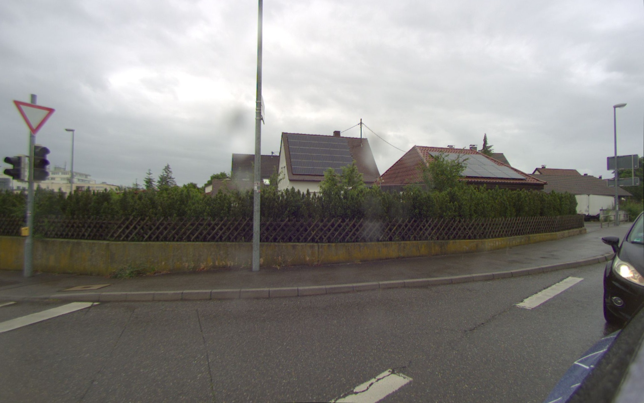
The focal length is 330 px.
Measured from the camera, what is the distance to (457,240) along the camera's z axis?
29.8 ft

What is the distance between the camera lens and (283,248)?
7.87 m

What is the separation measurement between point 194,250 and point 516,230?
951cm

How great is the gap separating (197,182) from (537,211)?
3601cm

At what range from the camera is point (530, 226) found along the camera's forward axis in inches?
436

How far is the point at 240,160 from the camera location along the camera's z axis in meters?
52.5

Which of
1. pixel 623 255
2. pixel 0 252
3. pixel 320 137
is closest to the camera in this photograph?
pixel 623 255

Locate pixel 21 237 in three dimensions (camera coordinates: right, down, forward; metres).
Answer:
(-7.89, 1.02, 8.88)

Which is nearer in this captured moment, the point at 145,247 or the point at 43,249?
the point at 145,247

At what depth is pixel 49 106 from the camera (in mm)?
8379

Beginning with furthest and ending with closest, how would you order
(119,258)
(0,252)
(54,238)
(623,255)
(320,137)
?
(320,137), (0,252), (54,238), (119,258), (623,255)

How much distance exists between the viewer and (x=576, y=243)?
10544mm

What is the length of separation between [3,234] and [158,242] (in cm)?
518

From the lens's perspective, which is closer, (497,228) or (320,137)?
(497,228)

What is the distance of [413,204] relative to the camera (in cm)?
899

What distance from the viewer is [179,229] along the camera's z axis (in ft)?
26.0

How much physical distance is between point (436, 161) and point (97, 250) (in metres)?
12.8

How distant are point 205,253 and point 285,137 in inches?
1041

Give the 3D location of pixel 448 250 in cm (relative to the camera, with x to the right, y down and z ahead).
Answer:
(354, 136, 900)

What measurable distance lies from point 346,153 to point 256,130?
26883 mm

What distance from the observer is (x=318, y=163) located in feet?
105

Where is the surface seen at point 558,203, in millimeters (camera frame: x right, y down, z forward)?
(9693, 235, 13370)

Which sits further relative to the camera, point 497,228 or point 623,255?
point 497,228
